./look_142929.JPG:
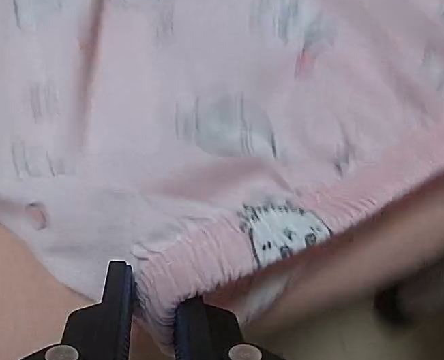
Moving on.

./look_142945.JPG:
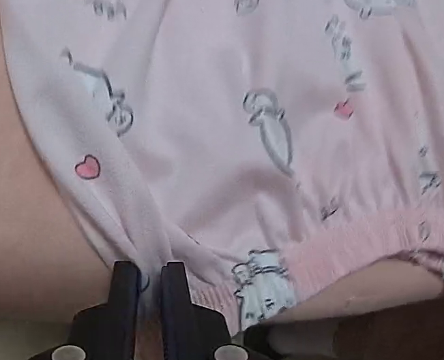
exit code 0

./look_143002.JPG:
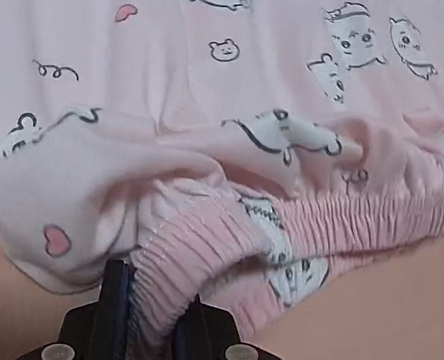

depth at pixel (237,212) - 13cm
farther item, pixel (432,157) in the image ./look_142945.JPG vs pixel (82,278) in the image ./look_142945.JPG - Pixel (432,157) in the image ./look_142945.JPG
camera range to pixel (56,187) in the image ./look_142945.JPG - 11cm
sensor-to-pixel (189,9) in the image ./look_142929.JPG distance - 15cm
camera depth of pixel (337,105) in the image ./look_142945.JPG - 17cm
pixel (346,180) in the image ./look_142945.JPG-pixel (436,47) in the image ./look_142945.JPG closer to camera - Pixel (346,180) in the image ./look_142945.JPG
